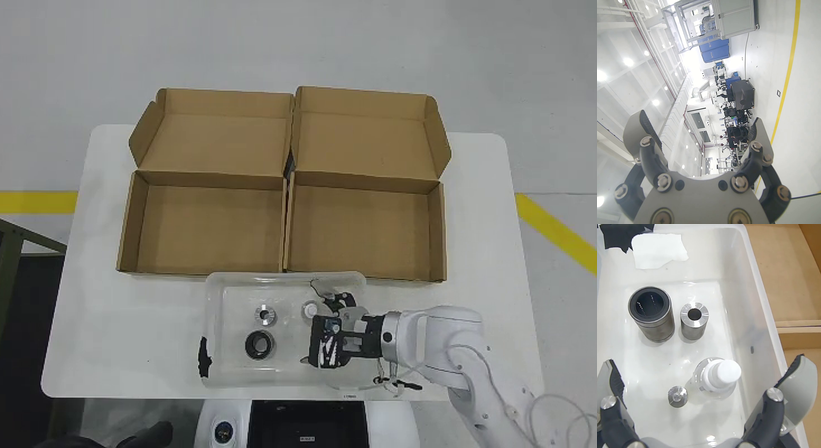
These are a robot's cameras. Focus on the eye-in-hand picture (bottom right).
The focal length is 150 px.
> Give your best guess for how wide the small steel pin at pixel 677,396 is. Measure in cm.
2.4 cm
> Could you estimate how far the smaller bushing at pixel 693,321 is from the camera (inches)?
7.9 in
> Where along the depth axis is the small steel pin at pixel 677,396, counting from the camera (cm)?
17.6 cm
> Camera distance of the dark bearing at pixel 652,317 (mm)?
178 mm
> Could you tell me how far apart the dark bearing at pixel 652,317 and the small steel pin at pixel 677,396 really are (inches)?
3.9 in
